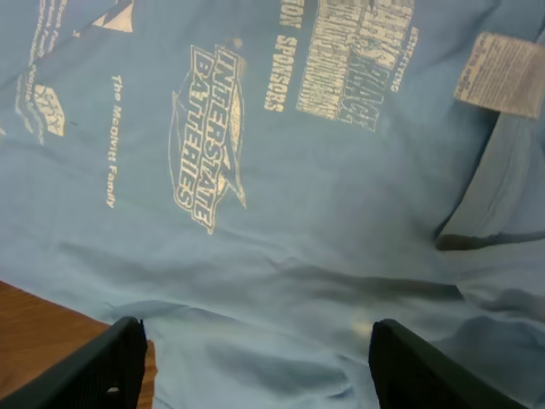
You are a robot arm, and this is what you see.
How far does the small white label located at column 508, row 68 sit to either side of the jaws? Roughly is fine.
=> 12 centimetres right, more or less.
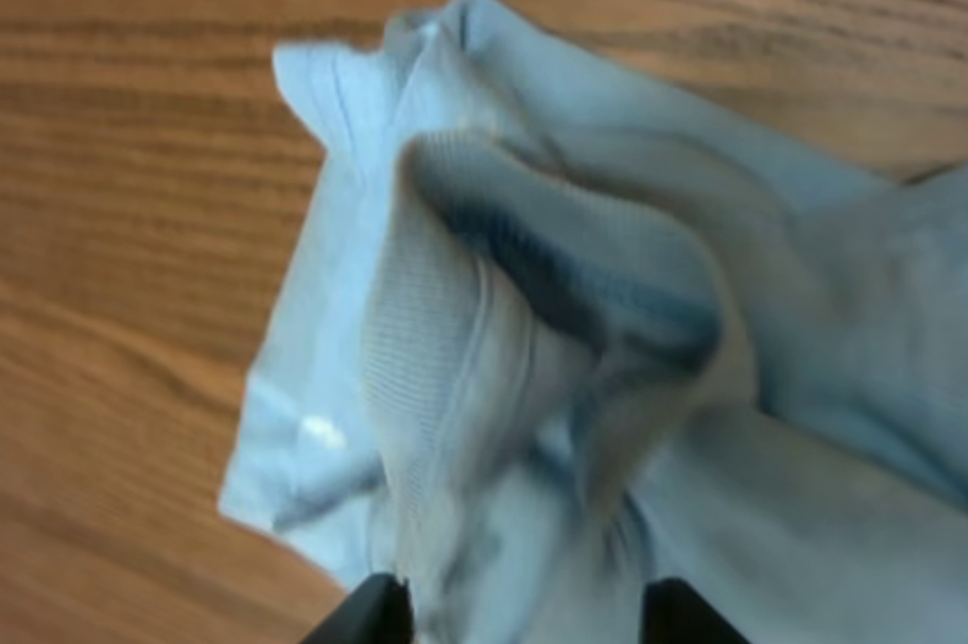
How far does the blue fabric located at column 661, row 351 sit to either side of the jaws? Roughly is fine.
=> 3 centimetres right, more or less.
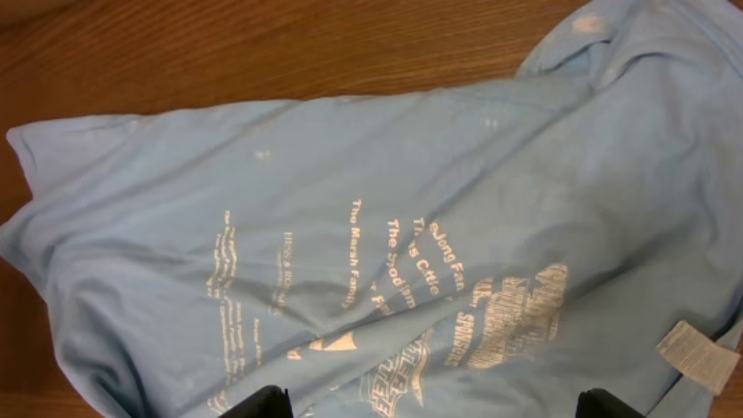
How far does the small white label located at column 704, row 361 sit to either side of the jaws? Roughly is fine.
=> 16 centimetres right, more or less.
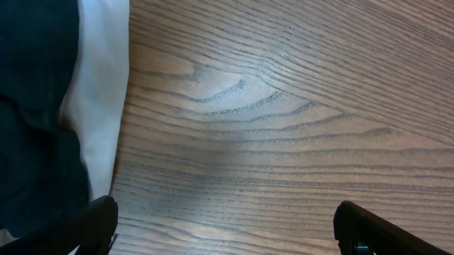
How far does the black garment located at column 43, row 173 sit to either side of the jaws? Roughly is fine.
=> 11 centimetres left, more or less.
